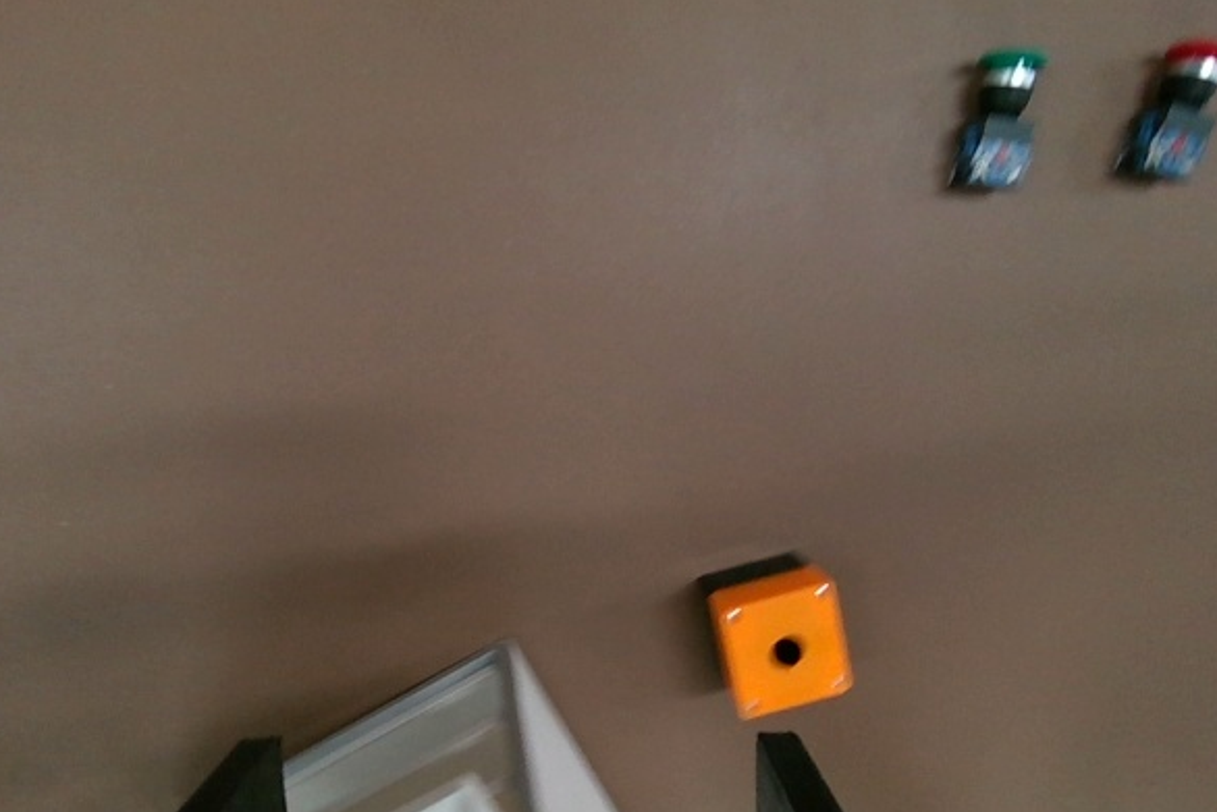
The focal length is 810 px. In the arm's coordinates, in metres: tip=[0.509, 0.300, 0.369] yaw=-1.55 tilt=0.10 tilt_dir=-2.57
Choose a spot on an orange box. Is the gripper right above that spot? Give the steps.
Orange box: pixel (773, 609)
Where the gripper would land: (522, 435)
Error right in the image ~ 0.154 m
Error up in the image ~ -0.102 m
Image right, in the arm's axes = (cos(yaw), sin(yaw)) = (cos(-1.55), sin(-1.55)) = (0.021, -1.000)
Image up, in the arm's axes = (-sin(yaw), cos(yaw)) = (1.000, 0.021)
Move = error right * image right + error up * image up = 0.154 * (0.021, -1.000) + (-0.102) * (1.000, 0.021) = (-0.099, -0.156) m
Target = tip + move = (0.509, 0.300) + (-0.099, -0.156) = (0.410, 0.144) m
Distance to move = sqrt((-0.099)**2 + (-0.156)**2) = 0.185 m
Lined up (within 0.02 m)? 0.185 >= 0.02, so no
